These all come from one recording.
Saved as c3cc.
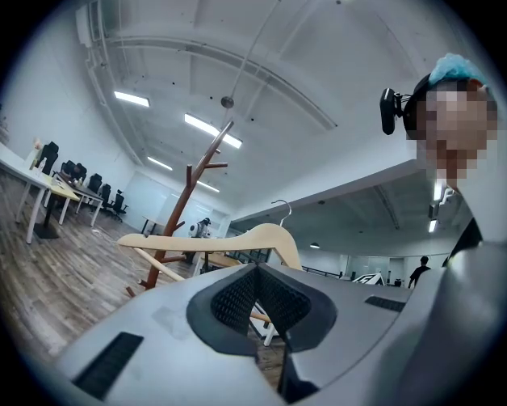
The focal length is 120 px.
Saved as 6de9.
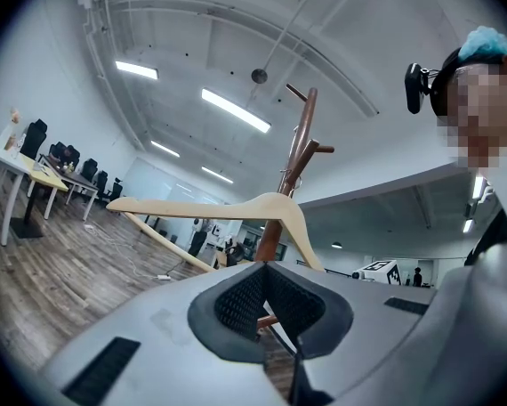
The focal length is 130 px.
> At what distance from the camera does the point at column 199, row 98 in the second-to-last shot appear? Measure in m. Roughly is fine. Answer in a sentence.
It's 2.1 meters away.
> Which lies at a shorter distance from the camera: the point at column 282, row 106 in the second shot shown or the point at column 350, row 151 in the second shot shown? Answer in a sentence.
The point at column 350, row 151 in the second shot shown is closer to the camera.
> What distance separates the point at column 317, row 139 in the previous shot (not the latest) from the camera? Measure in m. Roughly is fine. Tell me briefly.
2.1 meters or so.
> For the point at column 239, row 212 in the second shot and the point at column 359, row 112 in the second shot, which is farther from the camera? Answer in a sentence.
The point at column 359, row 112 in the second shot is the farther one.
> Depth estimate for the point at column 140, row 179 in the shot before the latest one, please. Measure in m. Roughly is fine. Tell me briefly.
Estimated at 4.5 meters.
